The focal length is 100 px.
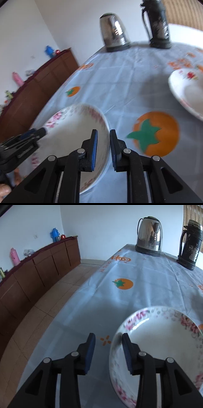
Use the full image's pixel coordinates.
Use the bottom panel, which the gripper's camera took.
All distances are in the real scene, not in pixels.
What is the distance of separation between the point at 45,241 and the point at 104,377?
2.468m

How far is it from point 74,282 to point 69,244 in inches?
35.98

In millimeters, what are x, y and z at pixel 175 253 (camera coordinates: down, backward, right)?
(-998, -1141, 1302)

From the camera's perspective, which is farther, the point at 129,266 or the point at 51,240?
the point at 51,240

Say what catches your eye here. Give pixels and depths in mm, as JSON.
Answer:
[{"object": "worktop", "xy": [141, 292], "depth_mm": 224}]

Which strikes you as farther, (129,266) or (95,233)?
(95,233)

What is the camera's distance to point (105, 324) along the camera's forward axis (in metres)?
0.173

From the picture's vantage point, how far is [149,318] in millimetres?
148

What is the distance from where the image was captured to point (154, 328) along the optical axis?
0.144m

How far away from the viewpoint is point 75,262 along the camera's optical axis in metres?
2.121

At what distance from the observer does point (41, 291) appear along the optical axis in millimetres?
1544

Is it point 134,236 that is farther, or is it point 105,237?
point 105,237

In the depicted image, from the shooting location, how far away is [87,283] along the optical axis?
0.864 ft

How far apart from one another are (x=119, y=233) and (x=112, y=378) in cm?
202.2

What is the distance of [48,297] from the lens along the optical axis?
154.6 cm

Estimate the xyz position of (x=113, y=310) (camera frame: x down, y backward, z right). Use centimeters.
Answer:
(0.8, -19.3, 2.5)

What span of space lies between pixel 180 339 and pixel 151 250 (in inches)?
19.37

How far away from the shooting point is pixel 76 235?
1.750 metres
